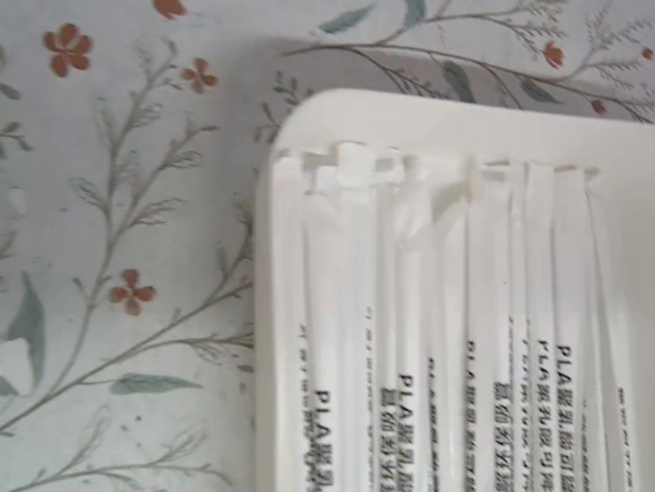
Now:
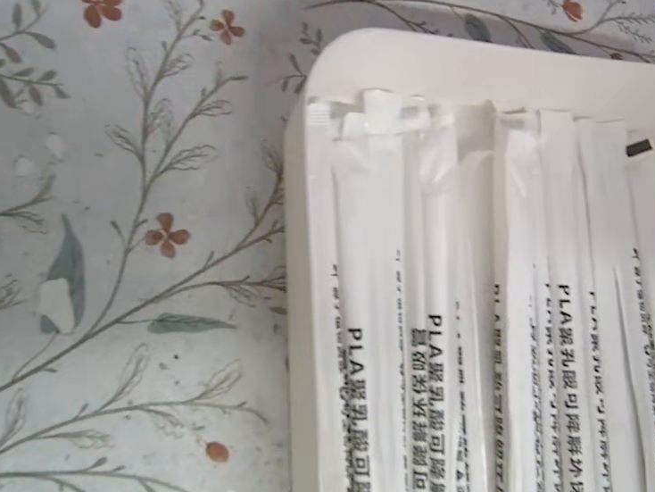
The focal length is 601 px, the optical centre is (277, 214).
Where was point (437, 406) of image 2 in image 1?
[406, 469]
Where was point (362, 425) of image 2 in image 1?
[327, 491]
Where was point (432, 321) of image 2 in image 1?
[402, 380]
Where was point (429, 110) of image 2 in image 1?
[404, 162]
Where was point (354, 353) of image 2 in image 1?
[321, 416]
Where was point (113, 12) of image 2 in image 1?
[81, 61]
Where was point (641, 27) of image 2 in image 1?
[622, 73]
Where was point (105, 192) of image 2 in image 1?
[68, 248]
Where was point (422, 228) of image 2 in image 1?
[395, 284]
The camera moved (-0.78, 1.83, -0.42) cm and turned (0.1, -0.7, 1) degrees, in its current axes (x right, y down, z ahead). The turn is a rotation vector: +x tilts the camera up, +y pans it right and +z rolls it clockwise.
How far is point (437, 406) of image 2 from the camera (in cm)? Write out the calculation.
In image 1: (406, 469)
Lens distortion: small, but non-square pixels can throw off triangulation
Depth ≈ 20.8 cm
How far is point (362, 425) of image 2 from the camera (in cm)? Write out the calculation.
In image 1: (327, 491)
Lens distortion: small, but non-square pixels can throw off triangulation
Depth ≈ 19.6 cm
